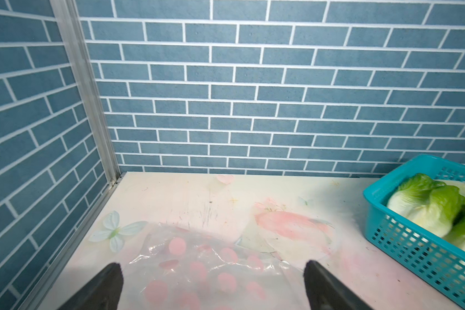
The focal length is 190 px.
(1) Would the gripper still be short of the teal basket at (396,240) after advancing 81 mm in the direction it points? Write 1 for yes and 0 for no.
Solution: 1
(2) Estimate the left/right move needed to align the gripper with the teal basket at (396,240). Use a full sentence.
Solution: Lining my fingers up with the teal basket at (396,240) takes a sideways move of 339 mm right.
